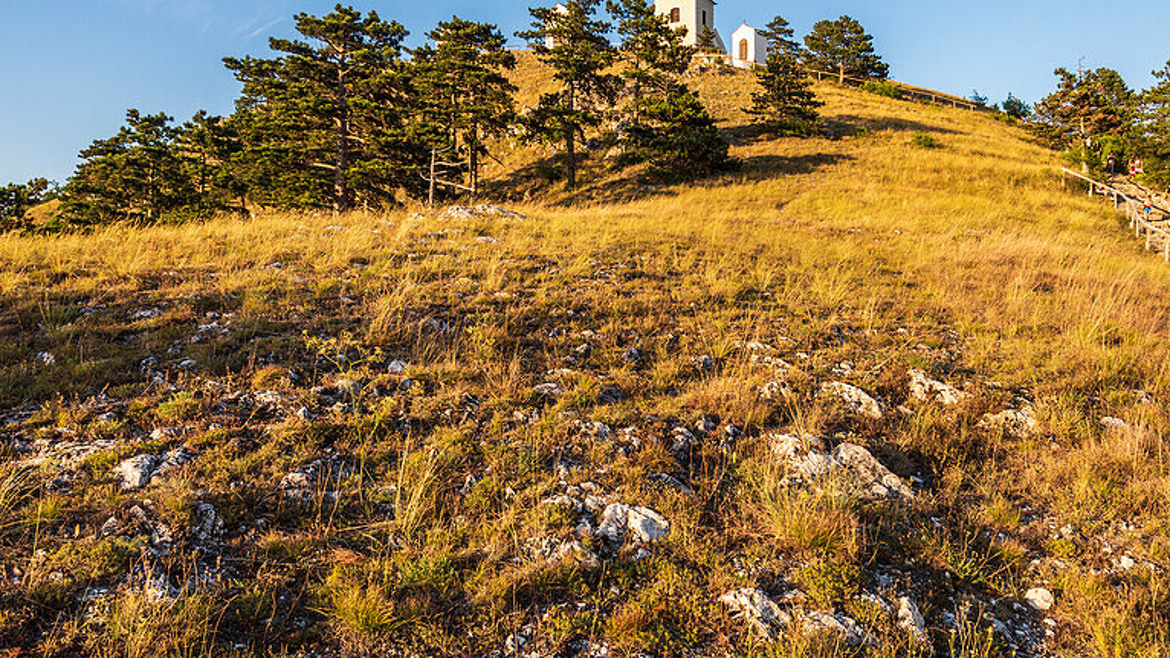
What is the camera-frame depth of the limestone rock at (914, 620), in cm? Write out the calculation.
Edge pixels: (899, 596), (923, 644)
Physical span across the view: about 30.9 cm
Apparent span = sqrt((923 - 899)^2 + (644 - 596)^2) = 54 px
Focal length: about 630 px
Distance from the camera = focal length * physical span / apparent span = 630 * 30.9 / 54 = 360.5 cm
